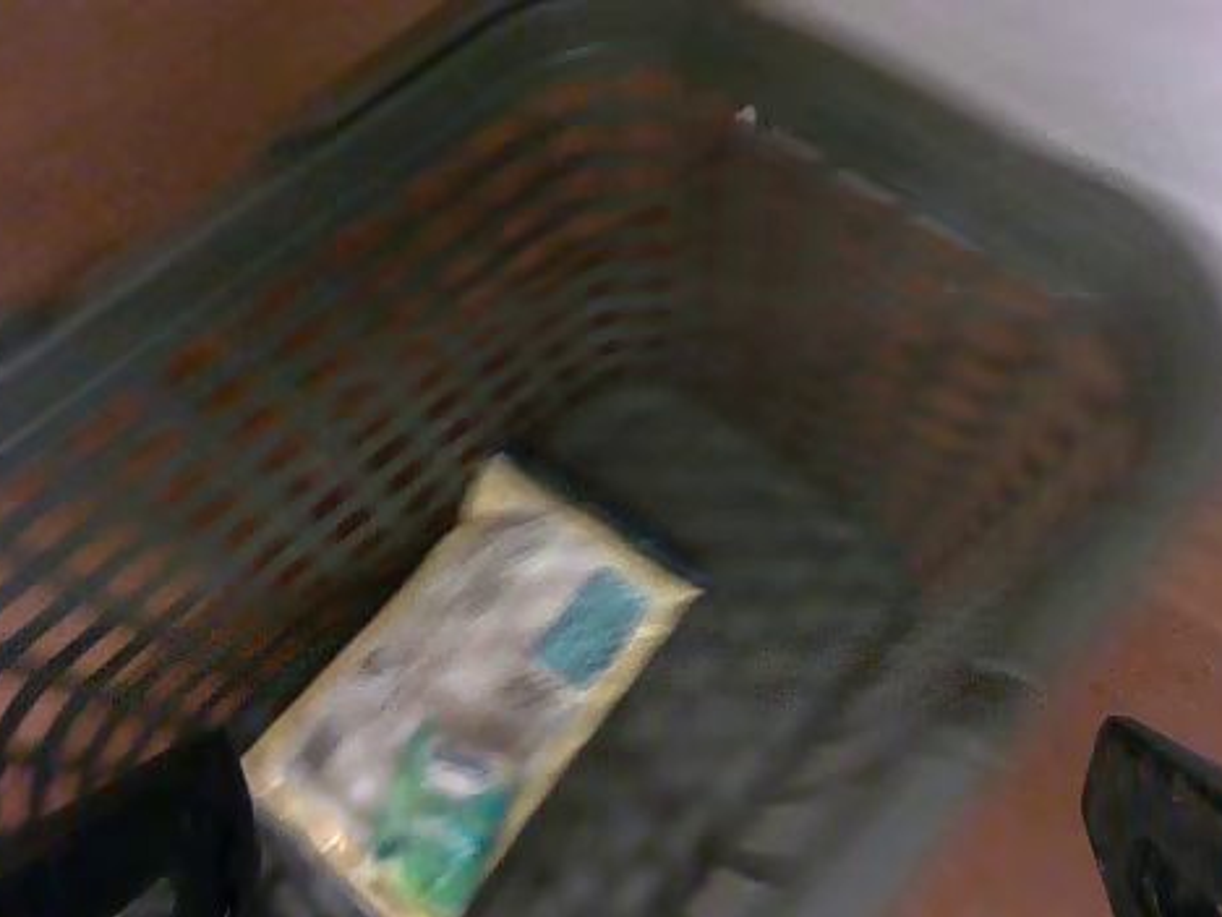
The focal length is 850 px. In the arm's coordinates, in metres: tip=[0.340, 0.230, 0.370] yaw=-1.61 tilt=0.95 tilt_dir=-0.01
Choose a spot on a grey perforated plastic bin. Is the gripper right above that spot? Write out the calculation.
Grey perforated plastic bin: at (633, 244)
Where the gripper would land: (705, 893)
Gap right in the image ≈ -0.030 m
Gap up in the image ≈ 0.278 m
Image right, in the arm's axes = (cos(yaw), sin(yaw)) = (cos(-1.61), sin(-1.61)) = (-0.039, -0.999)
Image up, in the arm's axes = (-sin(yaw), cos(yaw)) = (0.999, -0.039)
Move = gap right · image right + gap up · image up = -0.030 · (-0.039, -0.999) + 0.278 · (0.999, -0.039) = (0.279, 0.019) m
Target = tip + move = (0.340, 0.230) + (0.279, 0.019) = (0.619, 0.249) m
Distance to move = √(0.279² + 0.019²) = 0.280 m
Lined up (within 0.02 m)? 0.280 ≥ 0.02, so no
